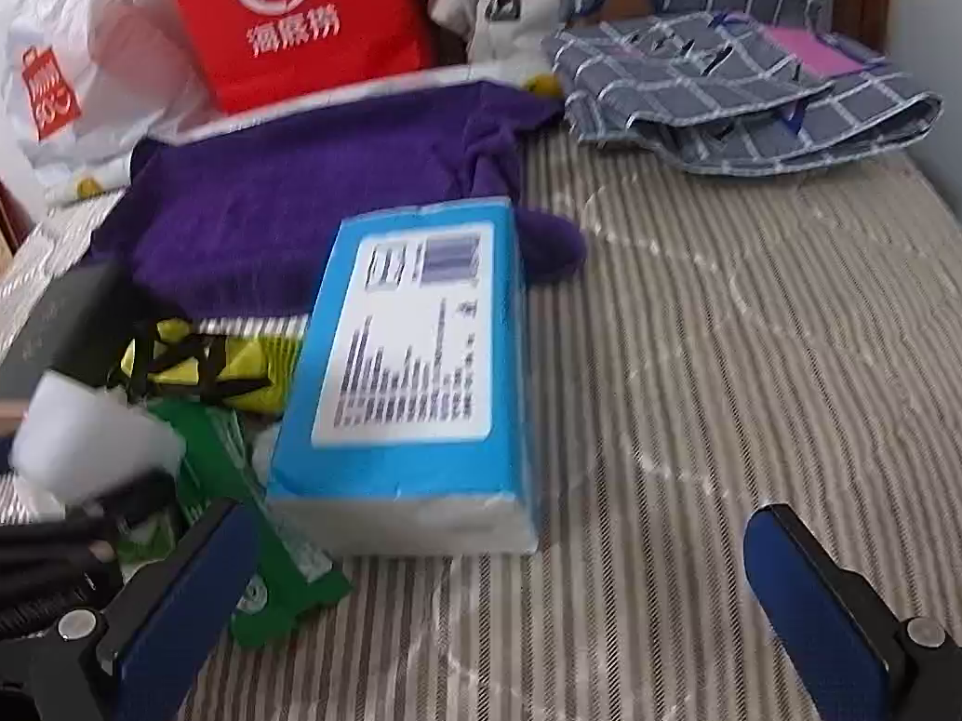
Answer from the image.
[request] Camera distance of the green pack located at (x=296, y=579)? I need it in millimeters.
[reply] 209mm
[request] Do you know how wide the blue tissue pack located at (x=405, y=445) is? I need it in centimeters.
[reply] 8.9cm
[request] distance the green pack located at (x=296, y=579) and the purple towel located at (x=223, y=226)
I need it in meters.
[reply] 0.299m
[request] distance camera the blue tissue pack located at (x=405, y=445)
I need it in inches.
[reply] 7.3in
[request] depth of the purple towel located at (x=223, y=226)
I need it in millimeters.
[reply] 402mm
